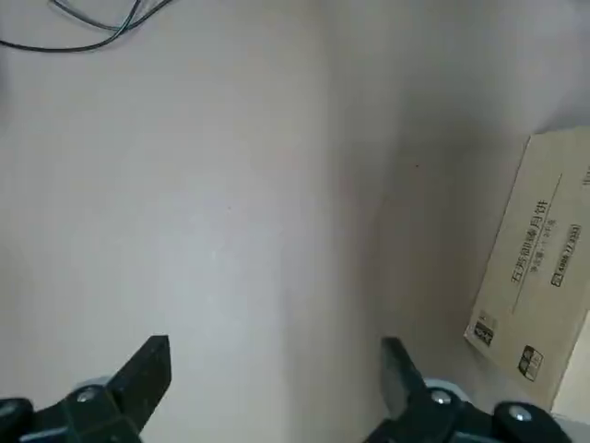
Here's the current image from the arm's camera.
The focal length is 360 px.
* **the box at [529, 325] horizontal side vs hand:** Right
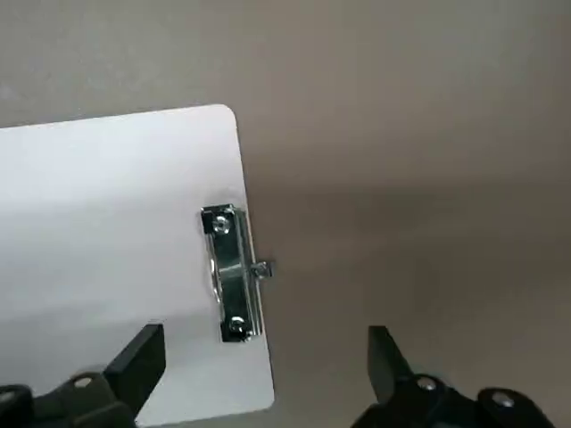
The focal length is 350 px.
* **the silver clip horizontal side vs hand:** Left
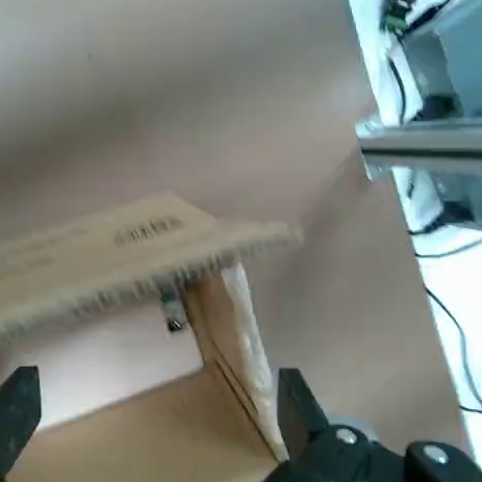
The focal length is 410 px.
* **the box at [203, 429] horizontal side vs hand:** Right
